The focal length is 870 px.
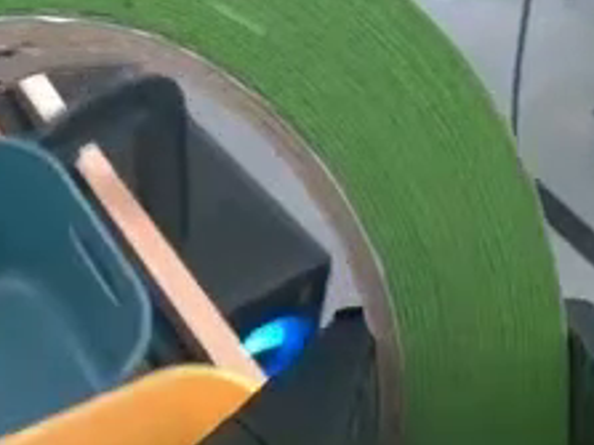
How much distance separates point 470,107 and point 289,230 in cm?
83.2

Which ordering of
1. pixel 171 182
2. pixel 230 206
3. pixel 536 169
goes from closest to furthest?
pixel 171 182
pixel 230 206
pixel 536 169

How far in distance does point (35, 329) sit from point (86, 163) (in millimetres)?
104

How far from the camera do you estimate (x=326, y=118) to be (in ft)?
0.315

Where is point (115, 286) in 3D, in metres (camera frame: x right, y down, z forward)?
(-0.072, 0.026, 0.363)

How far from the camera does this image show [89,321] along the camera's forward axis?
0.402 meters

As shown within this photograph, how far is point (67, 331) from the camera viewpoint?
41.2cm

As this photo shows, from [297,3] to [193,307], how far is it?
330 millimetres

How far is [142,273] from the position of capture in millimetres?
430

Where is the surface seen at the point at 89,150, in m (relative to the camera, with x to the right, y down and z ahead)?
(-0.111, -0.039, 0.480)

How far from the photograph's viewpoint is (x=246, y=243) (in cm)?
91.1

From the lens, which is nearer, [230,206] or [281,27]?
[281,27]

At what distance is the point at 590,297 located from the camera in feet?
4.945

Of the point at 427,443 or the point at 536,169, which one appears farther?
the point at 536,169

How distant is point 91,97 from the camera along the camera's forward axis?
463mm

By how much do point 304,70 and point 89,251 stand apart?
29.8 cm

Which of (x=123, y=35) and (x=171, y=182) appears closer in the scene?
(x=123, y=35)

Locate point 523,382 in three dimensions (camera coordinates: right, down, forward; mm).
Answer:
(25, 18, 95)

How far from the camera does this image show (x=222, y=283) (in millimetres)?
873

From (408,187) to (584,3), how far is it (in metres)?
2.273

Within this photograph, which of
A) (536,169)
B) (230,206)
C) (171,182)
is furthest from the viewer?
(536,169)

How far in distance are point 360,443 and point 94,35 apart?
2.13 inches

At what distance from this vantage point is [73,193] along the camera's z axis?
37.1 centimetres
